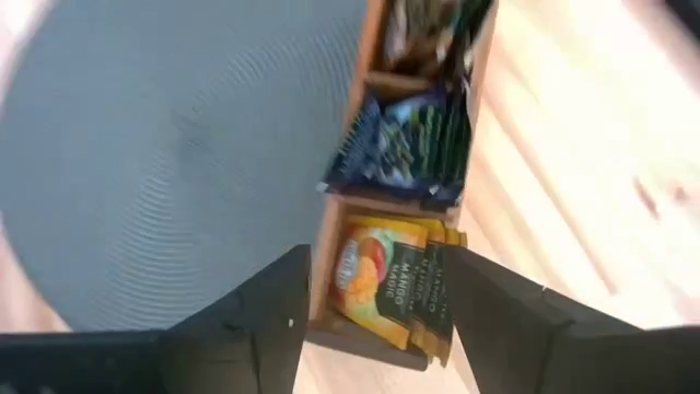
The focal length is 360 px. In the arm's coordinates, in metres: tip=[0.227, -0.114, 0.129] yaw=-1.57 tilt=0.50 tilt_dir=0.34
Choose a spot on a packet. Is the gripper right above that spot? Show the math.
Packet: at (383, 247)
Where the gripper would land: (395, 249)
Error right in the image ~ -0.007 m
Error up in the image ~ 0.001 m
Image right, in the arm's axes = (cos(yaw), sin(yaw)) = (cos(-1.57), sin(-1.57)) = (0.001, -1.000)
Image up, in the arm's axes = (-sin(yaw), cos(yaw)) = (1.000, 0.001)
Move = error right * image right + error up * image up = -0.007 * (0.001, -1.000) + 0.001 * (1.000, 0.001) = (0.001, 0.007) m
Target = tip + move = (0.227, -0.114) + (0.001, 0.007) = (0.228, -0.107) m
Distance to move = sqrt(0.001**2 + 0.007**2) = 0.007 m
Lined up (within 0.02 m)? 0.007 < 0.02, so yes
